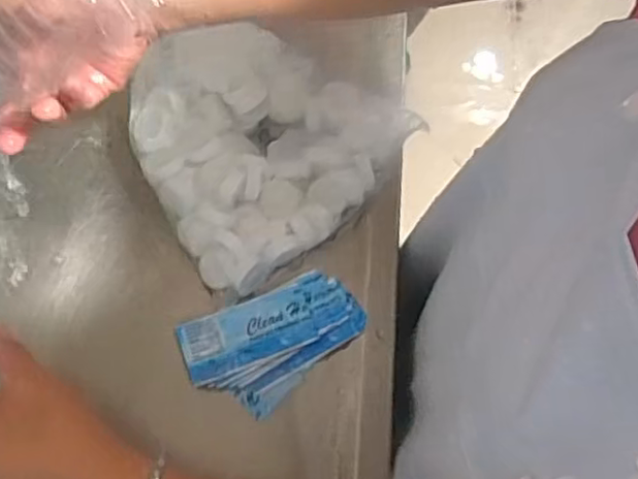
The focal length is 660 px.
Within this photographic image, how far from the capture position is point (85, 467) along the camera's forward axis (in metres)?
0.359

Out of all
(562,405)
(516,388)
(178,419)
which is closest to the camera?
(562,405)

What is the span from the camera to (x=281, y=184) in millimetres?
532

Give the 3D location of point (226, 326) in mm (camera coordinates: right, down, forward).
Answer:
(-71, 68, 511)

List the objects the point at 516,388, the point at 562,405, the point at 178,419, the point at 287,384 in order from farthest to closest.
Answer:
the point at 178,419, the point at 287,384, the point at 516,388, the point at 562,405

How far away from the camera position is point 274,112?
0.560m

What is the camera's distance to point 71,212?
21.19 inches

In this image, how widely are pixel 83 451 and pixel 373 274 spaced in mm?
260

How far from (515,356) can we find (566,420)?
0.051m

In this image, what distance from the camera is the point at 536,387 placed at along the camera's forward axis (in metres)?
0.269

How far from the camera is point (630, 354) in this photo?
0.722 feet

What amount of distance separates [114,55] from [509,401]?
29.5cm

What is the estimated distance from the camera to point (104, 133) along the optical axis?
55.2cm

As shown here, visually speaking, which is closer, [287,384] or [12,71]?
[12,71]

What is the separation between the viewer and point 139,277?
53.0 cm

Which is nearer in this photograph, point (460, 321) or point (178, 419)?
point (460, 321)

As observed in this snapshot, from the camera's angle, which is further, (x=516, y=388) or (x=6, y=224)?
(x=6, y=224)

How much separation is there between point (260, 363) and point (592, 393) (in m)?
0.302

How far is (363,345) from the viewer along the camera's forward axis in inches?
20.27

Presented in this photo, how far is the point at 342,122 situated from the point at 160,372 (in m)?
0.292

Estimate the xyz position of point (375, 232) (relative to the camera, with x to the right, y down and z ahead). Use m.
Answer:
(0.047, -0.006, 0.547)

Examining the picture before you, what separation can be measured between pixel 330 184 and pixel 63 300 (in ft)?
0.755

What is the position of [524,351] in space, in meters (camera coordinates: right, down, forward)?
(0.089, 0.049, 0.286)
